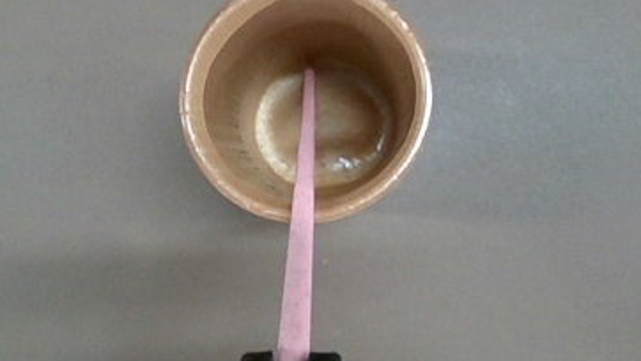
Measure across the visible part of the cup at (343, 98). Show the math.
Actual size ≈ 8.0 cm
Opposite edges: (181, 98), (431, 98)
Apparent size = 431 - 181 = 250 px
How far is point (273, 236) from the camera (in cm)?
34.4
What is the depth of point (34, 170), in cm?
34.7
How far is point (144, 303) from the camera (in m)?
0.34
